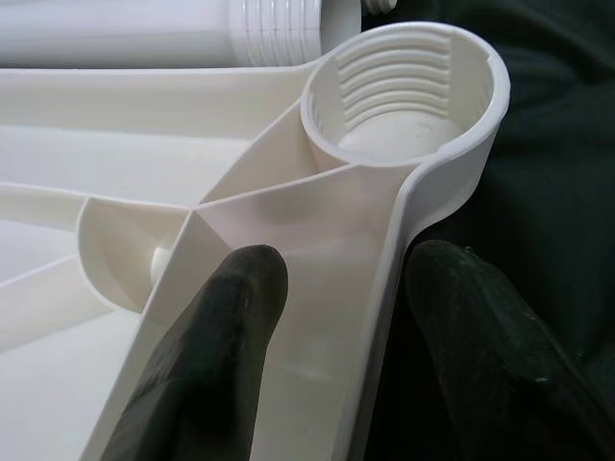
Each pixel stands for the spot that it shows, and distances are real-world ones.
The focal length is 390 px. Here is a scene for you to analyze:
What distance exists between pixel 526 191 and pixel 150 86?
5.58 inches

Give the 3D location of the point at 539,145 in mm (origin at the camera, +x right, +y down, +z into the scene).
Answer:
(70, -26, 122)

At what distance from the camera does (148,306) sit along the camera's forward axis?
11.3 centimetres

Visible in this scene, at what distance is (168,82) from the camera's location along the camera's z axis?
0.153 metres

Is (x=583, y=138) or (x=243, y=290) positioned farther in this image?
(x=583, y=138)

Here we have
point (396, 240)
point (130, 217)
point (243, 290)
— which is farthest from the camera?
point (130, 217)

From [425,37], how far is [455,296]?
85 mm

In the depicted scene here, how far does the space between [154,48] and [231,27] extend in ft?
0.135

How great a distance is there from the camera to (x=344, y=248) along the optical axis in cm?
13.1

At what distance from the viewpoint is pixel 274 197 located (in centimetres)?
11.9

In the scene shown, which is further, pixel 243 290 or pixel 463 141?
pixel 463 141

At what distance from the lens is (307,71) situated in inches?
5.07

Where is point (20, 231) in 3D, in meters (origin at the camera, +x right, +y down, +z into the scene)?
(-0.131, 0.000, 0.176)

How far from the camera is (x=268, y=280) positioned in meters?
0.086

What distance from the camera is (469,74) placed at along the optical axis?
0.116 metres

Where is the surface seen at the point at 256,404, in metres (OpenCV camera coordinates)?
(-0.010, 0.031, 0.070)

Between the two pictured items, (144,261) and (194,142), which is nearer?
(144,261)

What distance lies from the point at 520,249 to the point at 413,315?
0.037m

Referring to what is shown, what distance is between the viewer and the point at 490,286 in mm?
72

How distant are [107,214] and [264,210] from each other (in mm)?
65

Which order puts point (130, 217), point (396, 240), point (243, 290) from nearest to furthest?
point (243, 290) → point (396, 240) → point (130, 217)

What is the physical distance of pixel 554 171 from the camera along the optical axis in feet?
0.385

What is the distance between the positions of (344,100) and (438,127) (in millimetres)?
33
